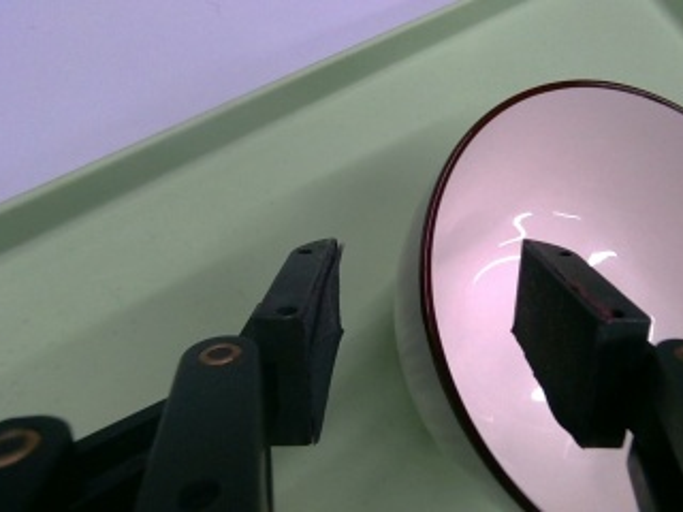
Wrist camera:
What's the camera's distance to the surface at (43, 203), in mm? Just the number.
132
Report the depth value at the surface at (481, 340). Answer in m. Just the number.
0.143
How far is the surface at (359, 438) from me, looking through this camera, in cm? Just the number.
13.8
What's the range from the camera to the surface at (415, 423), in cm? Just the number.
14.2
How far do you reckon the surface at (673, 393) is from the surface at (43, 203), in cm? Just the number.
14.9
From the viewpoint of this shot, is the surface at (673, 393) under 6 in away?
yes
